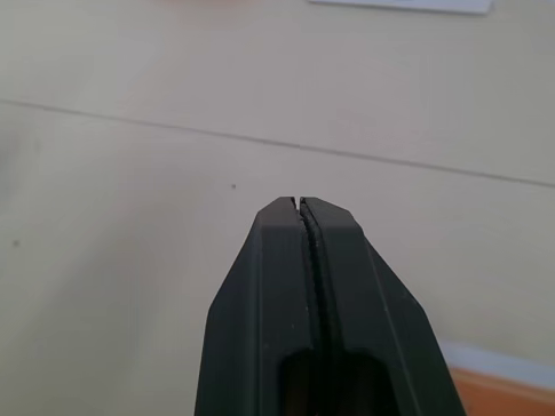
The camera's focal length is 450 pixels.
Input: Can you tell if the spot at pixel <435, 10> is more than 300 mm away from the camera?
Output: yes
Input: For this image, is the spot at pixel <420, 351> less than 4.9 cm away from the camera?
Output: no
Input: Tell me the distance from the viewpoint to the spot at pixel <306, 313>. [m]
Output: 0.062 m
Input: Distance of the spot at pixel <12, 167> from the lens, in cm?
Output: 23.9 cm
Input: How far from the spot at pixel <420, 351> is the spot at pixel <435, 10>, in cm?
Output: 41.1 cm
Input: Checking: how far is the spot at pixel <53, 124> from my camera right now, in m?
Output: 0.266 m
